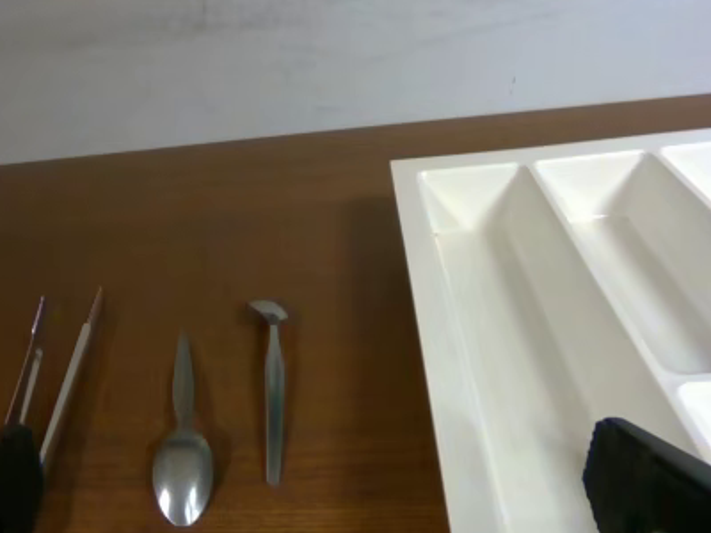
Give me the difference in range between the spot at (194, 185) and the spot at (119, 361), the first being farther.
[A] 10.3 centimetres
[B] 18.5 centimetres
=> [B]
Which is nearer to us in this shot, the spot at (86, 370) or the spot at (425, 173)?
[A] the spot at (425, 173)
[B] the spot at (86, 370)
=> [B]
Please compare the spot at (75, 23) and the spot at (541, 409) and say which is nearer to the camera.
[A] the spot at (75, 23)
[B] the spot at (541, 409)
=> [B]
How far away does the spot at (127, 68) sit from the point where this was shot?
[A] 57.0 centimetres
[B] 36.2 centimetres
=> [A]
